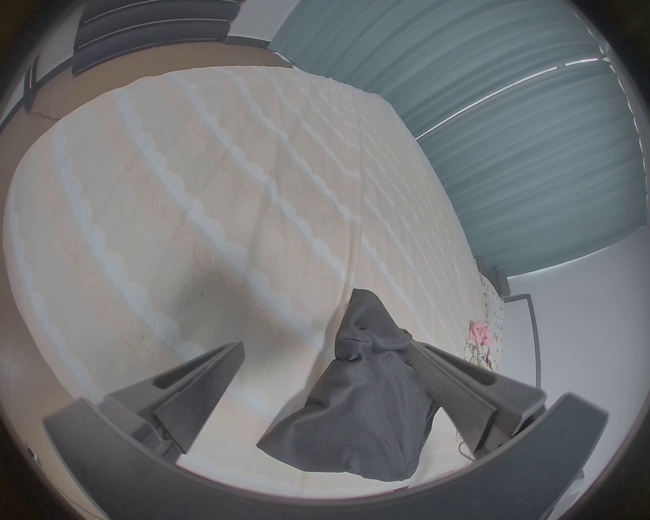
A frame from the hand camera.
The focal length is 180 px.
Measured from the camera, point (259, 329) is 5 inches away.
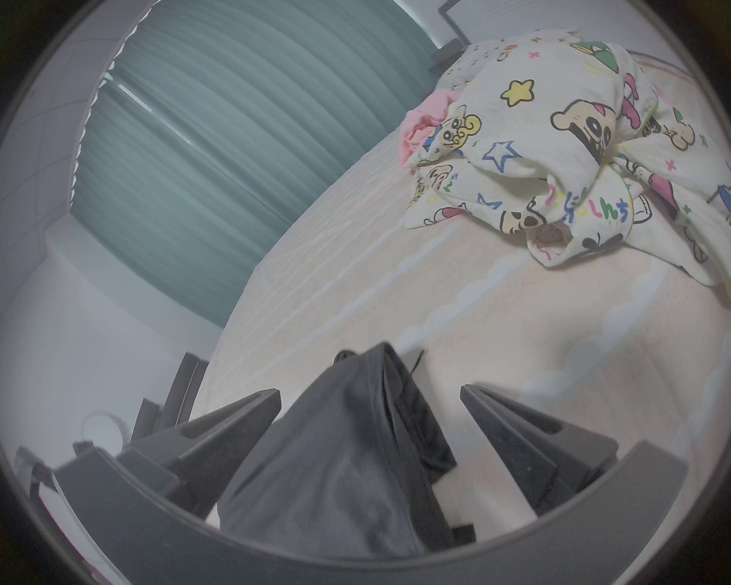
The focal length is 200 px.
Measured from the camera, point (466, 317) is 5 inches away.
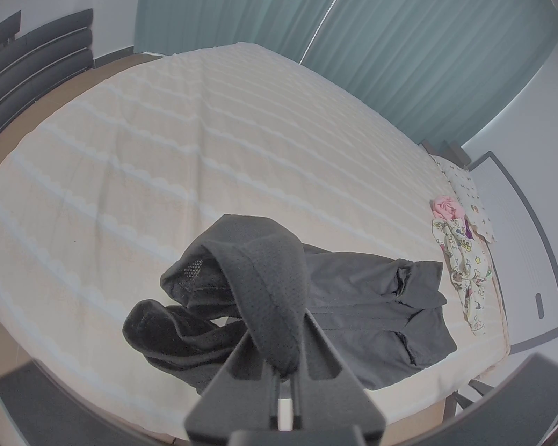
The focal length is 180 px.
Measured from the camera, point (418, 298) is 11 inches away.
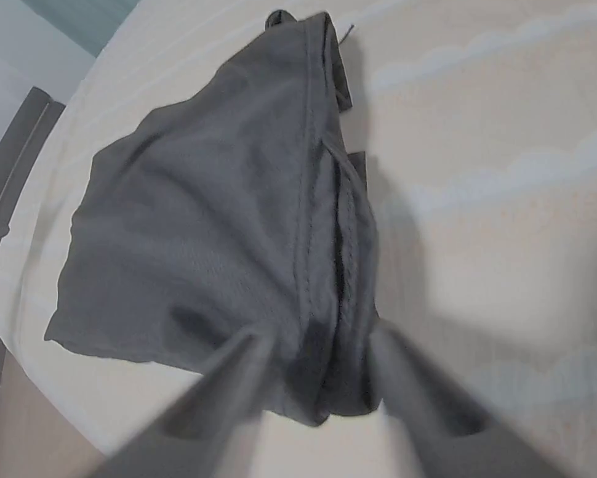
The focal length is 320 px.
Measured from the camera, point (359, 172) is 6 inches away.
